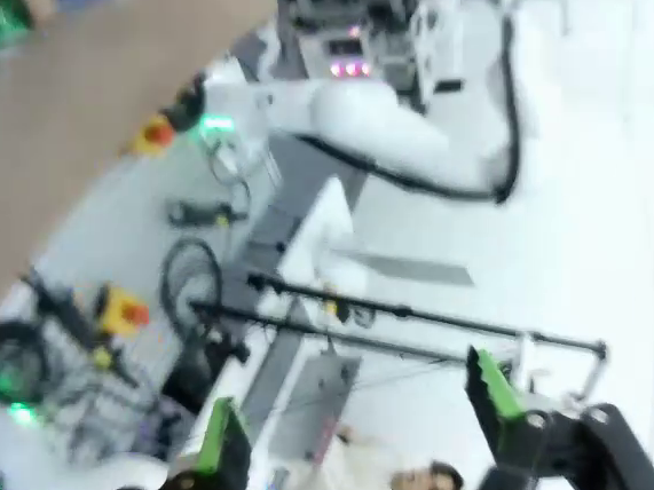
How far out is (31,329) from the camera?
545 mm

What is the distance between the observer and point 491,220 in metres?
3.007

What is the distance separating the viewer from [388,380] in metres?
2.228

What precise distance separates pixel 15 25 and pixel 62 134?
0.163 m

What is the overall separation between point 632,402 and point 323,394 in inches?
76.31

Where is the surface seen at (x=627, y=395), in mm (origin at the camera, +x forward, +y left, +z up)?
(1831, -1736, -840)

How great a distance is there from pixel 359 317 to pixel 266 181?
27.12 inches

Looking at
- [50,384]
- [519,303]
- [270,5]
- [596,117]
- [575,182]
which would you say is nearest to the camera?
[50,384]

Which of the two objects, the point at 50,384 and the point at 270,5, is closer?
the point at 50,384

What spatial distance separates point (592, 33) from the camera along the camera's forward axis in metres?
2.847

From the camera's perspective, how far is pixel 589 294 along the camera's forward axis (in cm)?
233.3

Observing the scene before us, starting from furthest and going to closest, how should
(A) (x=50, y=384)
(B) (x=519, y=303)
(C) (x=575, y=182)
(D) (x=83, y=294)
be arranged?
(C) (x=575, y=182), (B) (x=519, y=303), (D) (x=83, y=294), (A) (x=50, y=384)

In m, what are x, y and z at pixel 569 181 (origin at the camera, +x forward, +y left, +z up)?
(2.974, -1.983, 0.548)

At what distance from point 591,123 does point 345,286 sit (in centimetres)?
344.7

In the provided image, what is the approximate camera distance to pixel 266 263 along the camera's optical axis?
3.820 feet

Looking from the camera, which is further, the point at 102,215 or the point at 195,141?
the point at 195,141

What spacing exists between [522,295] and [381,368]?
1.072m

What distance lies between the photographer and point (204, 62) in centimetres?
65.6

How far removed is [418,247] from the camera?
121.19 inches

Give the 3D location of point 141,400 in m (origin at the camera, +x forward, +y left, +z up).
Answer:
(0.798, 0.407, -0.333)

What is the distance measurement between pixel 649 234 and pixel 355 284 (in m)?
2.491

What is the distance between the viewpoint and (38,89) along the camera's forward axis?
397mm

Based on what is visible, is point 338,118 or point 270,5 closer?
point 338,118
